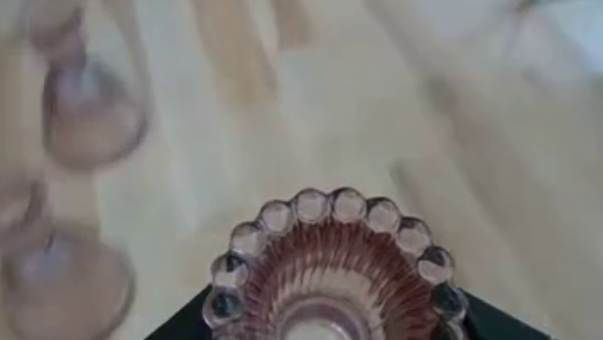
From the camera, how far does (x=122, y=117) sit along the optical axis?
35.6 cm

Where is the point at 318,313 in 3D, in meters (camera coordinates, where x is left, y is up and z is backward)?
(-0.003, -0.023, -0.086)

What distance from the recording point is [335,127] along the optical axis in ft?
1.204

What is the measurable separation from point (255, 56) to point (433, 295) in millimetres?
353

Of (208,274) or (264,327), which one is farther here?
(208,274)

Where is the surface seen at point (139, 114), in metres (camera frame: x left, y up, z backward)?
(0.111, 0.038, -0.374)

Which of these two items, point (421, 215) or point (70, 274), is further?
point (421, 215)

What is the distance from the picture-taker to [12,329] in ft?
0.886

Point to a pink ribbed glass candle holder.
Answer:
(328, 330)

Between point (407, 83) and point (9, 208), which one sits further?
point (407, 83)

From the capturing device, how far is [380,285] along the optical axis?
84 mm

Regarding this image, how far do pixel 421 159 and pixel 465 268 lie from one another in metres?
0.078

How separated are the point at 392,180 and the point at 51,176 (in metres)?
0.215

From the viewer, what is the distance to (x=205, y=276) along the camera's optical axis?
0.299 metres

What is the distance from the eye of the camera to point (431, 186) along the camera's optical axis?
0.335 metres

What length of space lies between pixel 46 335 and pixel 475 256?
0.752ft

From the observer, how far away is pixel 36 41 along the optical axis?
29.6 centimetres

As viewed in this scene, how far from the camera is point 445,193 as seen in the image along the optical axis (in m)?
0.331
